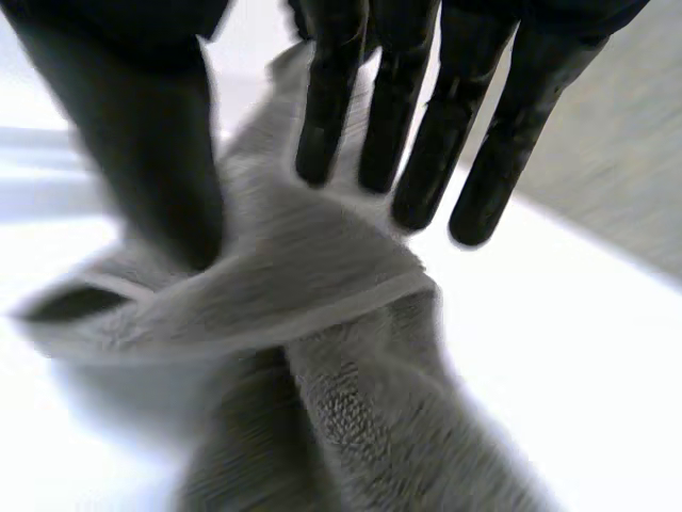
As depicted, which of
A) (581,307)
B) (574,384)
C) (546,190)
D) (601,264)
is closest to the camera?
(574,384)

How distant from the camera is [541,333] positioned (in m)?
0.38

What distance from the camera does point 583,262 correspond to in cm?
54.7

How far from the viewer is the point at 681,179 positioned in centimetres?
56.1

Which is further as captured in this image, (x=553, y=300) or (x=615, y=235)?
(x=615, y=235)

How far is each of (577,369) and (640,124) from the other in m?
0.45

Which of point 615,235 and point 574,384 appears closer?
point 574,384

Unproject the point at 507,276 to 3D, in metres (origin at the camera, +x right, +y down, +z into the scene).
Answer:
(0.187, 0.027, 0.460)

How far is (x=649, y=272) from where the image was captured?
56.9 centimetres

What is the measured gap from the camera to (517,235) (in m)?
0.58

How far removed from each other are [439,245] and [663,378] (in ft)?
0.78

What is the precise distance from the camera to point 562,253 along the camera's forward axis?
0.56m

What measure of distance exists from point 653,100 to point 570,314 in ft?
1.24

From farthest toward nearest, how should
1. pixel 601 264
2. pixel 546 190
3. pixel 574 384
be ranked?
pixel 546 190, pixel 601 264, pixel 574 384

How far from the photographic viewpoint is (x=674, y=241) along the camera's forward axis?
572 mm

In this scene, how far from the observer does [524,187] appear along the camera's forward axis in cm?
75.3

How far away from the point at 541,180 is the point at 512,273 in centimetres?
33.5

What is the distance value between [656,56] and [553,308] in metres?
0.42

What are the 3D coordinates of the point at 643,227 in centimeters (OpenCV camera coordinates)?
(44.3, -3.6, 60.2)

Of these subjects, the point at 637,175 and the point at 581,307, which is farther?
the point at 637,175

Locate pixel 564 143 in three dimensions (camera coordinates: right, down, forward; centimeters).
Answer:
(37.4, -18.0, 68.7)

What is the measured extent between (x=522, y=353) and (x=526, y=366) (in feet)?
0.05

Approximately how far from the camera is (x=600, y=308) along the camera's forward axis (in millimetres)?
443
